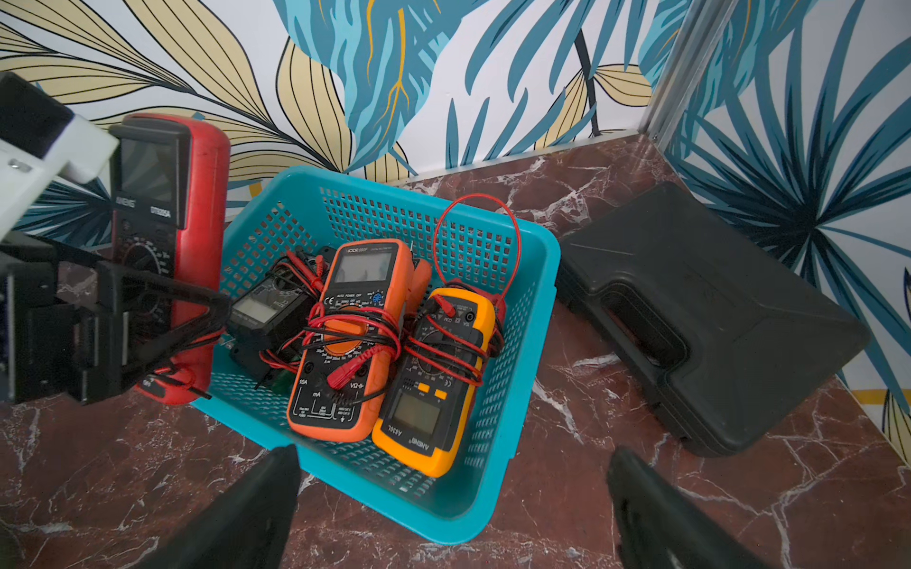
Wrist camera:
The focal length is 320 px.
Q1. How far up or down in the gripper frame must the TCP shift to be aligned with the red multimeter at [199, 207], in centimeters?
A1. 3.3 cm up

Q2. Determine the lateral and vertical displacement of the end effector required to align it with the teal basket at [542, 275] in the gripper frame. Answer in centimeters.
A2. 8.6 cm right, 4.1 cm down

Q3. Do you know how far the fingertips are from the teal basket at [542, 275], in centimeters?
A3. 22.8 cm

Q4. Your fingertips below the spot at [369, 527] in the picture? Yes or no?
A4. no

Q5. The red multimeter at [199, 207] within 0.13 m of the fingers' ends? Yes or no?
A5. no

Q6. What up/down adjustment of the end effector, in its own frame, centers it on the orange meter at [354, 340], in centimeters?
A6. 7.4 cm down

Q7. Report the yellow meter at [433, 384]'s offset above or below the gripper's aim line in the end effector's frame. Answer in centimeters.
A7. 10.2 cm down

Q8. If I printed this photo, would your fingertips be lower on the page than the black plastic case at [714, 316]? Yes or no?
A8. yes

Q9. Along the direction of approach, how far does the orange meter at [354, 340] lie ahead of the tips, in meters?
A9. 0.156 m

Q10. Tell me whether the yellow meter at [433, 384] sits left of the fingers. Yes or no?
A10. yes

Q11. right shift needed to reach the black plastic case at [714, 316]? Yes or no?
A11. yes

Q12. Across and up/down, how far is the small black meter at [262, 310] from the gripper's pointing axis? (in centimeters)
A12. 19.3 cm left, 8.5 cm down

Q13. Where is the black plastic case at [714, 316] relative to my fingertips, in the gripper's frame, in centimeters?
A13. 25.4 cm right, 7.7 cm down, 19.9 cm forward

